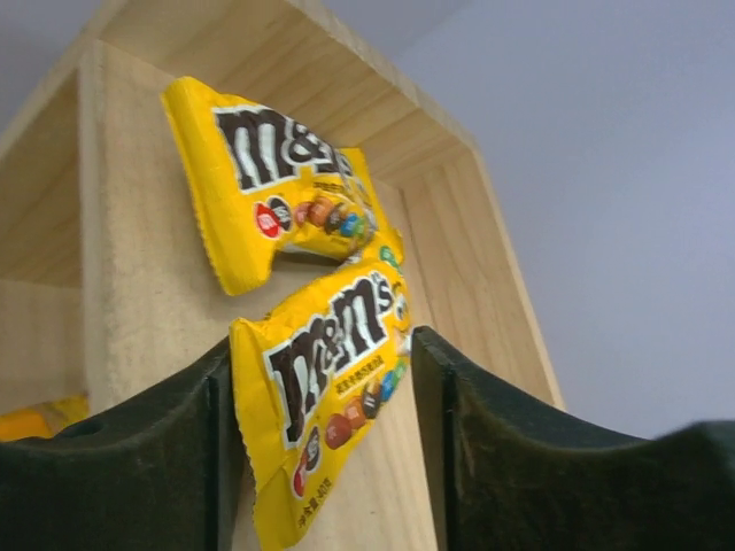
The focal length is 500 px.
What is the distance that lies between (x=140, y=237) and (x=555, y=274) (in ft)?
0.882

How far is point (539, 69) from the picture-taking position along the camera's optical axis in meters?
0.377

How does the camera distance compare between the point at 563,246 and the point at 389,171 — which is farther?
the point at 563,246

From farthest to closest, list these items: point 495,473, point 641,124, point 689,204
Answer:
point 641,124 → point 689,204 → point 495,473

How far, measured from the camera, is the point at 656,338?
293 mm

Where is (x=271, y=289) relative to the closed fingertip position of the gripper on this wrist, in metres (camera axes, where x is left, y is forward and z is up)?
(0.025, 0.030, 0.012)

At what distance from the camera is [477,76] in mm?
408

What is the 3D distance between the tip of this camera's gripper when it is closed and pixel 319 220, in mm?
51

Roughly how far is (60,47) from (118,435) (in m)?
0.450

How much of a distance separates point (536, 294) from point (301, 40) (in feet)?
0.756

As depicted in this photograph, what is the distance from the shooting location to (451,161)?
28.5 cm

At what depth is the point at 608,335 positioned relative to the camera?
0.307 meters

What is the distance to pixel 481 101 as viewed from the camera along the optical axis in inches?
15.71

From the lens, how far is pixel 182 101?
0.146m

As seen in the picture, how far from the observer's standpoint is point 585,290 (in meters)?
0.321

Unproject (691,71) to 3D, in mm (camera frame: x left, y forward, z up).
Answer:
(-198, 316, 125)

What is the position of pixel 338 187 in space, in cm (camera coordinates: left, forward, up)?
(1.1, 18.9, 3.3)

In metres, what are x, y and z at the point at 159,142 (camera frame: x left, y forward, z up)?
(0.068, 0.160, 0.043)

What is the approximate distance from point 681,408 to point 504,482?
268 mm

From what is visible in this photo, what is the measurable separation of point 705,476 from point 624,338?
0.297 meters

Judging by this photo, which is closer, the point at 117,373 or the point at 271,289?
the point at 117,373

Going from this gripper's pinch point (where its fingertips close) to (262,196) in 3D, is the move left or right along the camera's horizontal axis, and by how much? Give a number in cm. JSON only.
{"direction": "left", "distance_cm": 2.4}

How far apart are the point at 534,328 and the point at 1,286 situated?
321mm

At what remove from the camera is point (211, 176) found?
0.146 metres

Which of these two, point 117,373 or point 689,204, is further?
point 689,204

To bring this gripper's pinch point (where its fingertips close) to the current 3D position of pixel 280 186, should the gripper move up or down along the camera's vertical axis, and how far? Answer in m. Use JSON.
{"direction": "up", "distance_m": 0.048}

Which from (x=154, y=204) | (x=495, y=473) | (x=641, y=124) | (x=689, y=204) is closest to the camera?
(x=495, y=473)
